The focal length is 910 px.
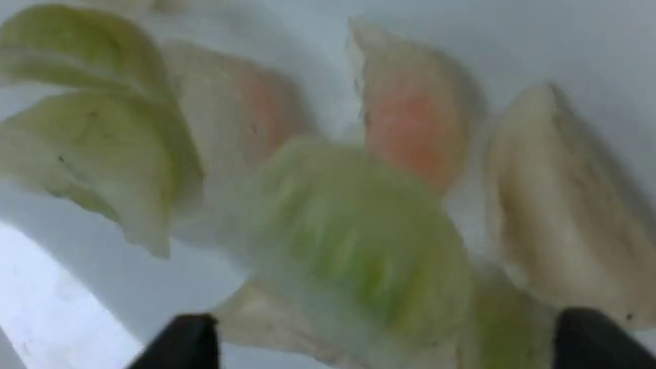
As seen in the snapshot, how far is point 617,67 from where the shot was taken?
19.4cm

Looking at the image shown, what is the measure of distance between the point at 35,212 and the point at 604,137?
0.458 ft

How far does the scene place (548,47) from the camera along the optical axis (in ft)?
0.64

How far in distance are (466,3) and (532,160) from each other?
37 mm

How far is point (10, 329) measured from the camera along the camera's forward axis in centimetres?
24.4

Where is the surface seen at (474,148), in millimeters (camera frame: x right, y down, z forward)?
(33, -8, 205)

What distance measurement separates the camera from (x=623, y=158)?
0.20 meters

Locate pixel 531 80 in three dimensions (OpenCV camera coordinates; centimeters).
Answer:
(4.4, -2.3, 19.9)

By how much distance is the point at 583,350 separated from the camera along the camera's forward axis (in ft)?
0.33

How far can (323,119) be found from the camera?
209 millimetres

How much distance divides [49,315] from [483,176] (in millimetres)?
118

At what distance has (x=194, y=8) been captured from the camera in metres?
0.21

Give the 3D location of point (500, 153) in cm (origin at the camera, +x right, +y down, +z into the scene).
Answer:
(3.8, -0.7, 20.0)

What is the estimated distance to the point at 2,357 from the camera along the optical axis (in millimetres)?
247

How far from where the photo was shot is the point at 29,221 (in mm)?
234

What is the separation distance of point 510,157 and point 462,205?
1.6 centimetres

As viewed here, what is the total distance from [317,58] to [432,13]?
28 mm
